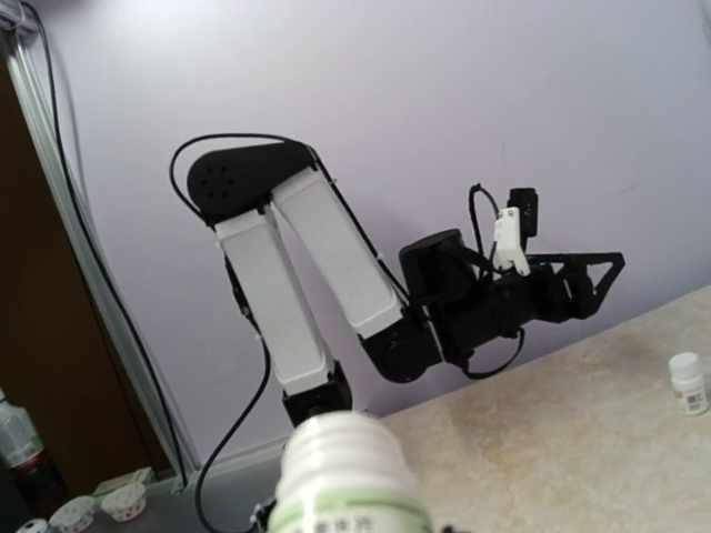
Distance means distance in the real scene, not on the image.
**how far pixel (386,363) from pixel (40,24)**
A string stretched from pixel (386,363) to pixel (40,24) would measure 69.3 centimeters.

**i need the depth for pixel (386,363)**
The estimated depth of pixel (386,363) from the camera is 57.1 centimeters.

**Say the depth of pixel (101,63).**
In camera coordinates, pixel (101,63) has a depth of 75.5 centimeters.

